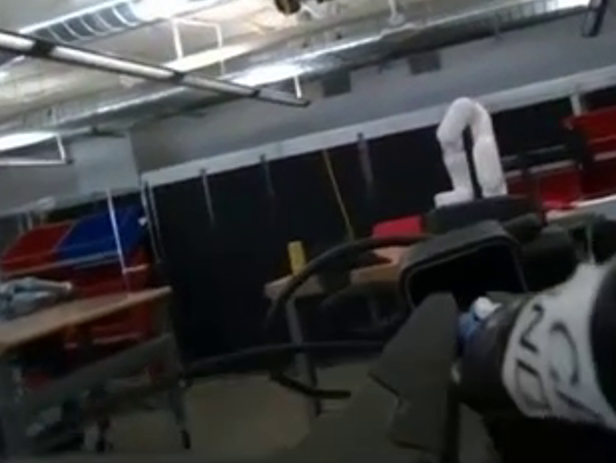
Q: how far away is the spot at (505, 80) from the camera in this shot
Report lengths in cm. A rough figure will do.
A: about 504 centimeters
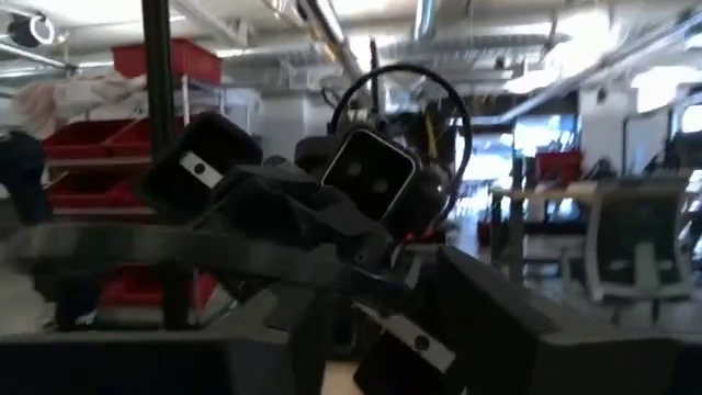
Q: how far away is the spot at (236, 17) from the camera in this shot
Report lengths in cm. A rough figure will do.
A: about 395 centimeters
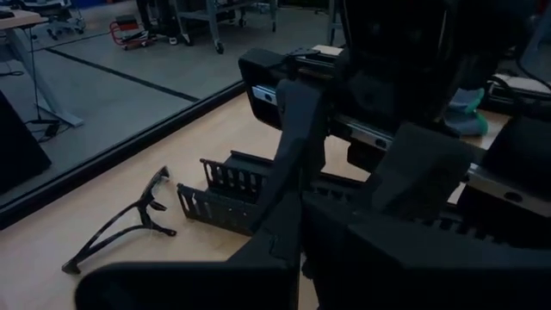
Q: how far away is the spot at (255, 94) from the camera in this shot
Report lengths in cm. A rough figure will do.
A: about 20 centimeters
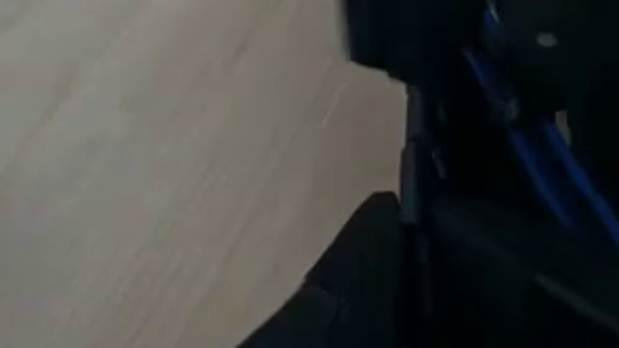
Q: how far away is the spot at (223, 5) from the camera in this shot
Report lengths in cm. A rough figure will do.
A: about 20 centimeters
